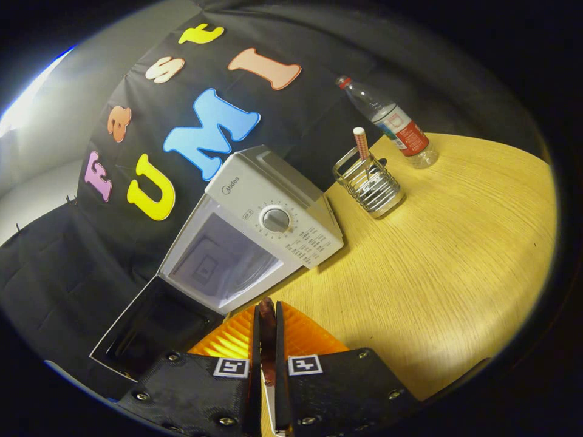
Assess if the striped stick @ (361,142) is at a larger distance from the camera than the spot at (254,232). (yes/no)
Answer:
no
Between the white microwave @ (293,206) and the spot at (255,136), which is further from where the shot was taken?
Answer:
spot at (255,136)
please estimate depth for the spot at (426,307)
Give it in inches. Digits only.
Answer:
5.5
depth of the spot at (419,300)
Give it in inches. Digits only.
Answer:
6.0
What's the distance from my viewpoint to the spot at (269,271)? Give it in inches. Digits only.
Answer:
15.2
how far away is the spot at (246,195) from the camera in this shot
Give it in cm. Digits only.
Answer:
27.2
